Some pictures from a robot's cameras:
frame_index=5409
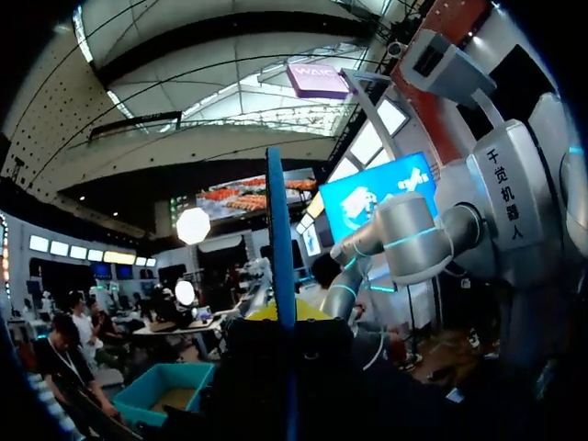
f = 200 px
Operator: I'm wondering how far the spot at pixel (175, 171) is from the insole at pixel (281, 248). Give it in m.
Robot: 6.64 metres
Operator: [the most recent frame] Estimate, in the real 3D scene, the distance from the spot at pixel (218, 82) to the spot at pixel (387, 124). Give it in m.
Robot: 3.88 metres
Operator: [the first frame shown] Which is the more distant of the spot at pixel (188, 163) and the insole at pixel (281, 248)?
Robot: the spot at pixel (188, 163)
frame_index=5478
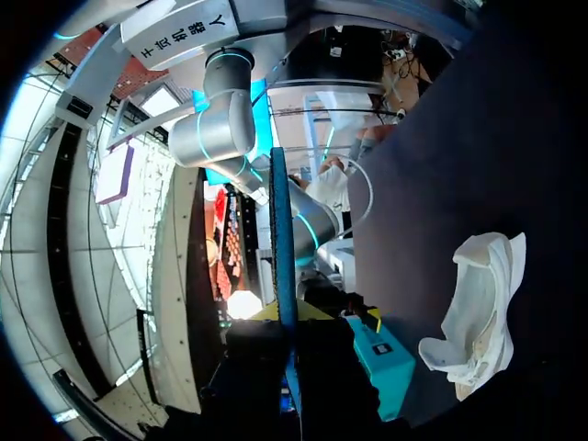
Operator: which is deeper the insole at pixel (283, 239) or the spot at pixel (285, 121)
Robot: the spot at pixel (285, 121)
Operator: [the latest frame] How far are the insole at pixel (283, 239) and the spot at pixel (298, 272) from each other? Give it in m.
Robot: 0.38 metres
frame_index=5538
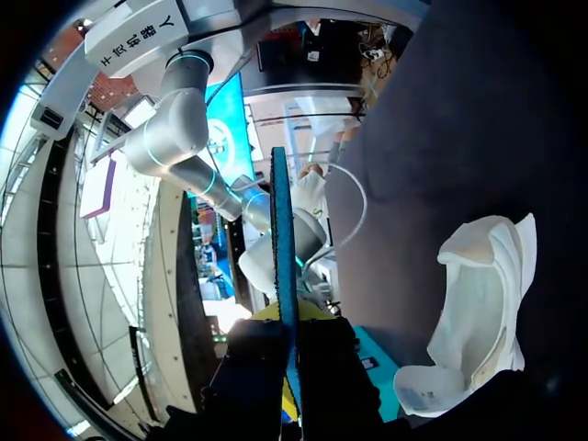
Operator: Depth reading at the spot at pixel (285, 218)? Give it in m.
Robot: 0.09 metres
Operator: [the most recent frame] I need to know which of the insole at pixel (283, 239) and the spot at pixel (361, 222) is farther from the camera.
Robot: the spot at pixel (361, 222)
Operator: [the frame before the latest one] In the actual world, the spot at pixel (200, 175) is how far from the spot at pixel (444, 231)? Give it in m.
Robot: 6.70 metres
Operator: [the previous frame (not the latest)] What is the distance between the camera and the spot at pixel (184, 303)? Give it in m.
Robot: 4.86 metres
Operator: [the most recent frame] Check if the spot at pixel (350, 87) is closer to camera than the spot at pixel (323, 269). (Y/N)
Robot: Y
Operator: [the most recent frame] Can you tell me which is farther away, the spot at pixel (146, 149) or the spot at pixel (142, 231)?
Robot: the spot at pixel (142, 231)
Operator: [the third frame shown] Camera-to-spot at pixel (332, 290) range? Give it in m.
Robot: 2.41 metres
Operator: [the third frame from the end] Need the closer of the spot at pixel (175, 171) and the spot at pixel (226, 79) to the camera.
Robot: the spot at pixel (226, 79)
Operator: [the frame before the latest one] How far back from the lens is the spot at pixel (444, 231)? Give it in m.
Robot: 0.31 metres
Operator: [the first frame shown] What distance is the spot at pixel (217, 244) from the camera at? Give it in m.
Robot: 5.96 metres
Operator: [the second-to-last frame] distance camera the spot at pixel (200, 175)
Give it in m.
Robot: 5.84 metres
